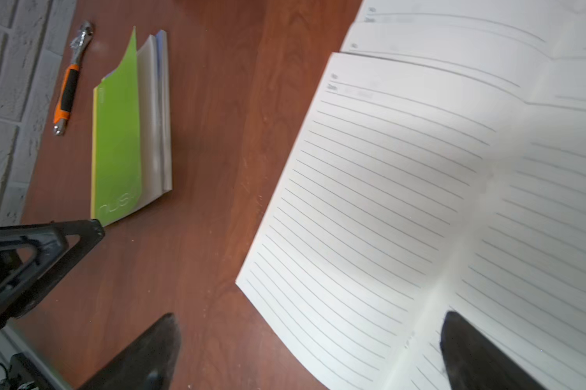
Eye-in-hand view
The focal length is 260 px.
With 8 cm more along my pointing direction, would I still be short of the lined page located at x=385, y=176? yes
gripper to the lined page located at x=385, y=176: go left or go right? right
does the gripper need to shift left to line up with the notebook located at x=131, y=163 yes
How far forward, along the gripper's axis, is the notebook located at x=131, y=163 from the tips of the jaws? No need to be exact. 23 cm along the approach axis.
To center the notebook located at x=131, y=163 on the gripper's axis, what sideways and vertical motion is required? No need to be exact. It's 22 cm left and 4 cm down in the gripper's frame.
